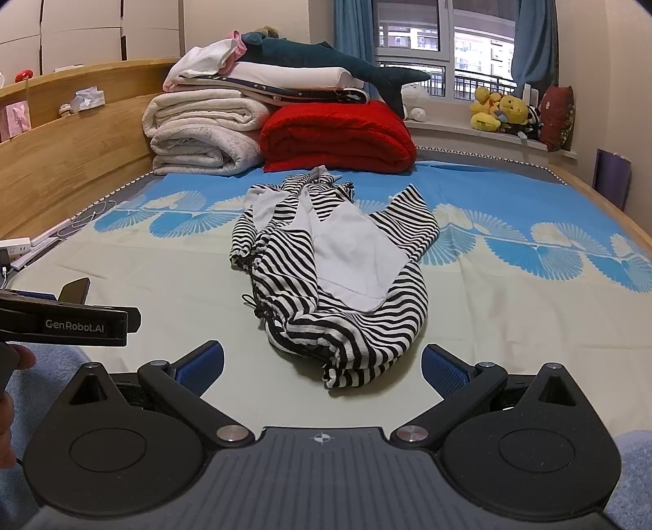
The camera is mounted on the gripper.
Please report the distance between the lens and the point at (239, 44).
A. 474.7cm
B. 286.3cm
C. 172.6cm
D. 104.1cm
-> D. 104.1cm
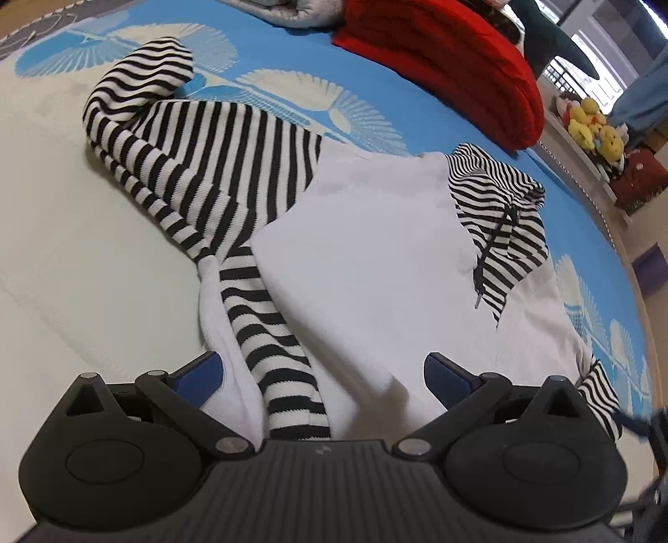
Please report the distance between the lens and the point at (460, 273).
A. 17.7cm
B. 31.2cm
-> B. 31.2cm
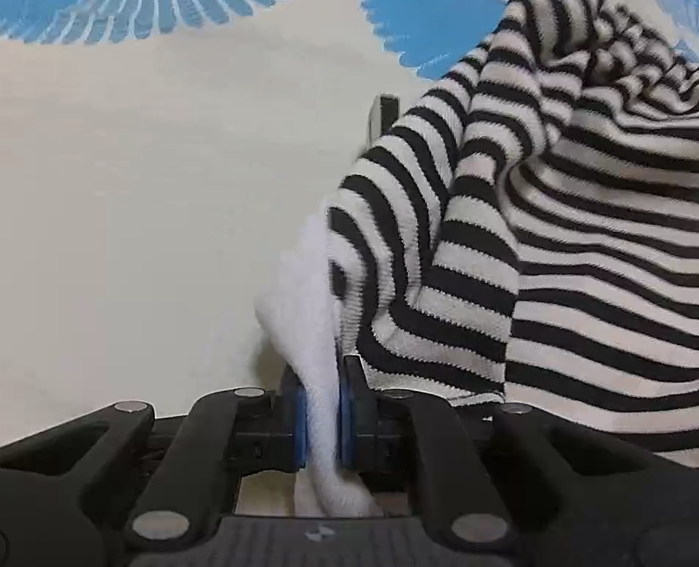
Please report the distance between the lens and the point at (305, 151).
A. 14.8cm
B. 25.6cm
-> B. 25.6cm
